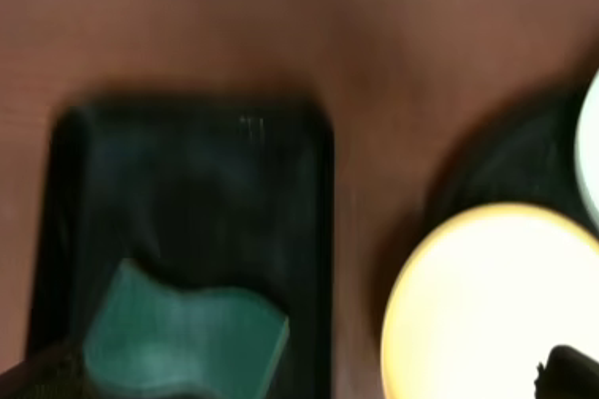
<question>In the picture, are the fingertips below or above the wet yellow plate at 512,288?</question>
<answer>Below.</answer>
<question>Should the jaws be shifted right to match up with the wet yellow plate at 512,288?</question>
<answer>Yes.</answer>
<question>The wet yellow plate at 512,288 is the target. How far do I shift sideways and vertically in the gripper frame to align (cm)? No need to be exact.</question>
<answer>Right 14 cm, down 15 cm.</answer>
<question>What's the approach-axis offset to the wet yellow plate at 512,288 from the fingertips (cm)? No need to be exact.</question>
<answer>Approximately 22 cm.</answer>
